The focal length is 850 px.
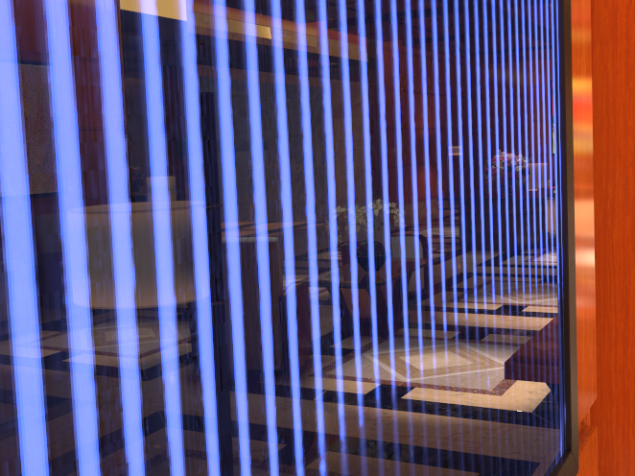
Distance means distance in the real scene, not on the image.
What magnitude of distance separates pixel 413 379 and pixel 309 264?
0.57ft

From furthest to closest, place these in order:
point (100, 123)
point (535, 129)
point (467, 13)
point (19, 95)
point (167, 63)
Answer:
point (535, 129), point (467, 13), point (167, 63), point (100, 123), point (19, 95)

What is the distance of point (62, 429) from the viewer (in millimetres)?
301

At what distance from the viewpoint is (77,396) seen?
307mm

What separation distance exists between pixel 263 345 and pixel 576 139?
3.31 feet

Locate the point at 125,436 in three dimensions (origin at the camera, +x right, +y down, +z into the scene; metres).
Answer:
(-0.07, 0.08, 0.33)

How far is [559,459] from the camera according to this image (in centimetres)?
99

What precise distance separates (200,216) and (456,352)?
351 mm

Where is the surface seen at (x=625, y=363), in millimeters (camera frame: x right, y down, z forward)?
(1081, 438, 2977)

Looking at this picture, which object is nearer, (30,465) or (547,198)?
(30,465)

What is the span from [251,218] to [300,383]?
0.10 m

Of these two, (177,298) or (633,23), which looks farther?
(633,23)

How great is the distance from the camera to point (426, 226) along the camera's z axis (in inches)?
23.9

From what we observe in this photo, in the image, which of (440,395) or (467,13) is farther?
(467,13)

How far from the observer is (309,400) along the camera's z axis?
0.46 meters

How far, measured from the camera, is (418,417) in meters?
0.60

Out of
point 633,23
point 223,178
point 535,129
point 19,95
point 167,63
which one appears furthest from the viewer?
point 633,23

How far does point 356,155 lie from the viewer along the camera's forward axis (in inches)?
19.9

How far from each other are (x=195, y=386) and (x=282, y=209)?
0.11m

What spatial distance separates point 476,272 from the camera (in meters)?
0.71

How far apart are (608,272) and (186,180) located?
2.82 m

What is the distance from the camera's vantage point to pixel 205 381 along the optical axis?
14.8 inches

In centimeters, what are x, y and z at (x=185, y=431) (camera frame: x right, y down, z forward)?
(-6, 8, 36)
